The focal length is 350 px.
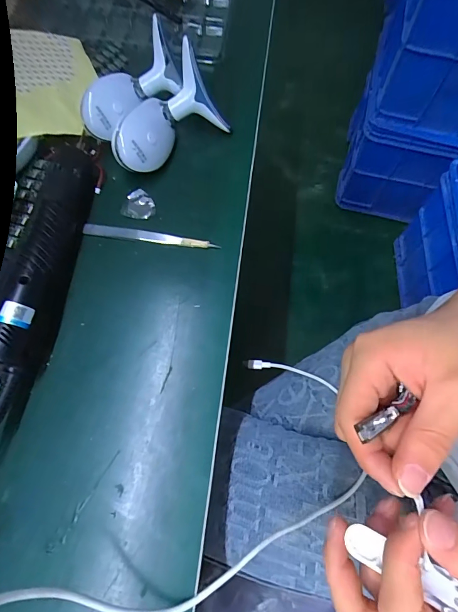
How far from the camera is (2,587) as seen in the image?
21.7cm

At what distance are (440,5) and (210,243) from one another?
781mm

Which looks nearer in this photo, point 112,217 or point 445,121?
point 112,217

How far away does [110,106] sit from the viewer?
324 millimetres

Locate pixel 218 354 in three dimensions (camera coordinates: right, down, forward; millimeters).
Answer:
(-8, 39, 284)

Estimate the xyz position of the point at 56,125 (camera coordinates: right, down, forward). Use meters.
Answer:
(-0.161, -0.168, 0.328)

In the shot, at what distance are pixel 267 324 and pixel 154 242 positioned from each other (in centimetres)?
97.0

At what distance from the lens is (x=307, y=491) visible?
0.306 m

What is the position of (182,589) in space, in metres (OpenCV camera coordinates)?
(-0.029, 0.180, 0.223)

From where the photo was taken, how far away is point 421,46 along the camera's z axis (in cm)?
75.8

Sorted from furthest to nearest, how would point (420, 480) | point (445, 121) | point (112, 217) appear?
point (445, 121) > point (112, 217) > point (420, 480)

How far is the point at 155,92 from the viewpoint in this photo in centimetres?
35.2

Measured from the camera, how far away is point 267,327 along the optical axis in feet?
4.133

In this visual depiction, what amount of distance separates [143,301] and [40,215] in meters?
0.105

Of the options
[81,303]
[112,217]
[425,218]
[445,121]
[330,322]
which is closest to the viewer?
[81,303]

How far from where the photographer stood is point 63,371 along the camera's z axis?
0.881 feet

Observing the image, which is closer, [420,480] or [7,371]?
[420,480]

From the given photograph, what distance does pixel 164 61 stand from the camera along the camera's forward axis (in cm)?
33.6

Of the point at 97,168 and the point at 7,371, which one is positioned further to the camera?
the point at 97,168

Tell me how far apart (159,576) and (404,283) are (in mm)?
1071

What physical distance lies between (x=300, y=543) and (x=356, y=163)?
1046mm

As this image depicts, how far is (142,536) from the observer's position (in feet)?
0.765

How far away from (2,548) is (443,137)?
3.701 feet
